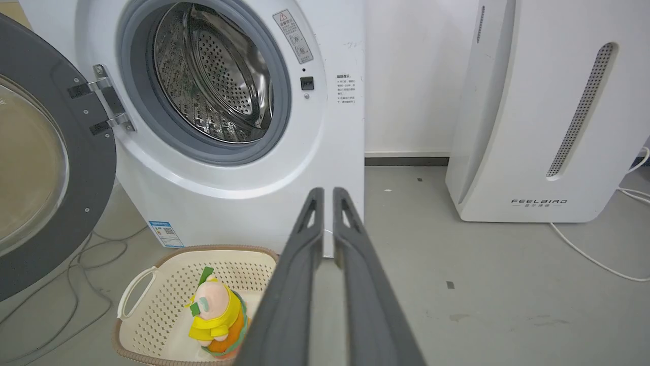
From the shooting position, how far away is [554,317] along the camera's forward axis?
1.709 feet

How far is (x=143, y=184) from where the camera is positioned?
0.618m

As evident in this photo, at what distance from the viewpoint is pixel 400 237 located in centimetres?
76.0

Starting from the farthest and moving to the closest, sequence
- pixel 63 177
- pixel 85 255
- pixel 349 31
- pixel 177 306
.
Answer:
pixel 85 255, pixel 177 306, pixel 63 177, pixel 349 31

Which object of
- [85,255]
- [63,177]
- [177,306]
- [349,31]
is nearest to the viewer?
[349,31]

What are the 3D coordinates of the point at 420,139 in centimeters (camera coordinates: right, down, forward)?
(38.6, -16.3, 99.2)

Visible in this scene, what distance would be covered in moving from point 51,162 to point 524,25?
0.890m

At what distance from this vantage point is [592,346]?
464mm

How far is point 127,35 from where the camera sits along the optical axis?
0.433 meters

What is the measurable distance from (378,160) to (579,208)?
64.6 cm

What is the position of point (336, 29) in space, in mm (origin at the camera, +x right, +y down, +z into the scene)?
(19, -223, 367)

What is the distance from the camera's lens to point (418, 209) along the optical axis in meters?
0.850

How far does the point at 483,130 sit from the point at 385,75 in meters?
0.402

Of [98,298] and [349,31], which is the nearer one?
[349,31]

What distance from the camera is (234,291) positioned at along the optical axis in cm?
58.7

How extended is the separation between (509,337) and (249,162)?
66.9 centimetres

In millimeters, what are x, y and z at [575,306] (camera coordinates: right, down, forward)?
(569, 287, 533)

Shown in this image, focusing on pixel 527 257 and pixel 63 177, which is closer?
pixel 63 177

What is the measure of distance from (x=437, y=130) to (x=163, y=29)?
2.967 feet

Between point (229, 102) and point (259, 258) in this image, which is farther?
point (229, 102)

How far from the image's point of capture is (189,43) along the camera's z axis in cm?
64.1

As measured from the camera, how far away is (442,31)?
785 mm

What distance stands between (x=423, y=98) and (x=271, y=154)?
25.51 inches
